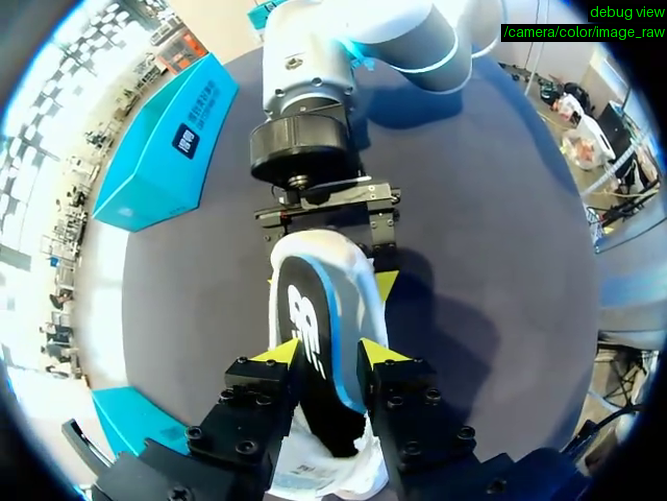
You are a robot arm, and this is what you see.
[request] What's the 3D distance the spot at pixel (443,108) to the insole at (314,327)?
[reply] 350 mm
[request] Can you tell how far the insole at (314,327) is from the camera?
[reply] 109 mm
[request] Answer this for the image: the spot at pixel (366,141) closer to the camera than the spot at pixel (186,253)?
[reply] yep
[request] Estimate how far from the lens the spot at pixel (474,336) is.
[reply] 186 mm
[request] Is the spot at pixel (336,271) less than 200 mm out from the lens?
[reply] yep
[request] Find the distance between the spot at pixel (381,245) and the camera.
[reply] 178 mm
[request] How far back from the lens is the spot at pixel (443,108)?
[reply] 252 mm
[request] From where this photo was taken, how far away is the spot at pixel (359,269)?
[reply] 139 mm
